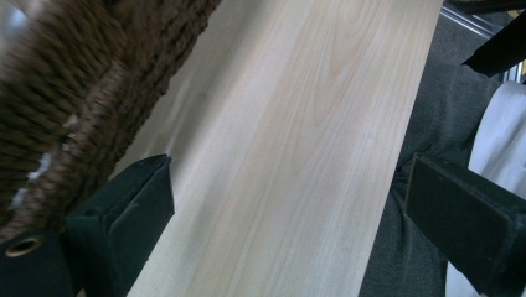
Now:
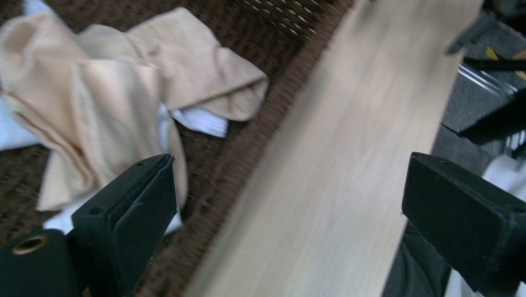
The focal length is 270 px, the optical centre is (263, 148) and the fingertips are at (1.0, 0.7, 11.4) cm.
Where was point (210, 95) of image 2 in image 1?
out of view
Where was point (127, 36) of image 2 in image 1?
out of view
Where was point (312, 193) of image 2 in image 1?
[266, 131]
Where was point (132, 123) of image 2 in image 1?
out of view
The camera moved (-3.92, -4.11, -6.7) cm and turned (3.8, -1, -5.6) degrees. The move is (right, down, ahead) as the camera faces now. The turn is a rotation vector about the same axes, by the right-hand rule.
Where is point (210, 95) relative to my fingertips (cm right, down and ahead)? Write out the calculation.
In image 1: out of view, so can't triangulate
Depth ≈ 22.2 cm
Right of the camera = (x - centre x) × depth / focal length = (210 - 263) × 22.2 / 270 = -4.4 cm
Down from the camera = (y - centre y) × depth / focal length = (95 - 148) × 22.2 / 270 = -4.4 cm
From the fingertips = (right, down, depth) - fingertips = (-4.4, -4.4, 22.2) - (1.0, 0.7, 11.4) = (-5.4, -5.1, 10.8) cm
Between the fingers? no
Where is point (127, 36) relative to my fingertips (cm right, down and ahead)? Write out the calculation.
In image 1: out of view, so can't triangulate
Depth ≈ 21.6 cm
Right of the camera ≈ -11.0 cm
Down from the camera ≈ -9.1 cm
From the fingertips = (right, down, depth) - fingertips = (-11.0, -9.1, 21.6) - (1.0, 0.7, 11.4) = (-12.0, -9.8, 10.2) cm
Between the fingers? no
